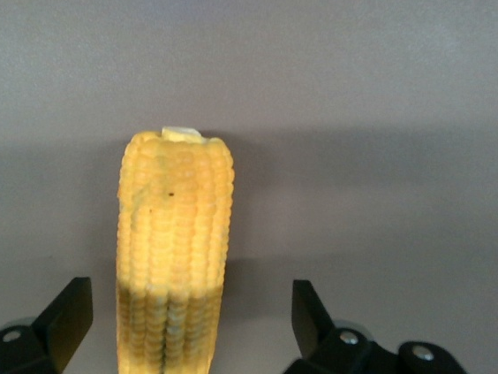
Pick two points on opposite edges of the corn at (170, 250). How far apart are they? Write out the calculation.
True size ≈ 4.6 cm
Opposite edges: (116, 249), (226, 253)
Apparent size = sqrt((226 - 116)^2 + (253 - 249)^2) = 110 px
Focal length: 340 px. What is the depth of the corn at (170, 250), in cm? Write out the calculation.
Depth = focal length * true size / apparent size = 340 * 4.6 / 110 = 14.2 cm
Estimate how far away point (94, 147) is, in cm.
16.8
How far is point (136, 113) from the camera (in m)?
0.17
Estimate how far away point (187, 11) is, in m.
0.16
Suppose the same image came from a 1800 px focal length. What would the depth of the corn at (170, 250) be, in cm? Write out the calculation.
Depth = focal length * true size / apparent size = 1800 * 4.6 / 110 = 75.3 cm
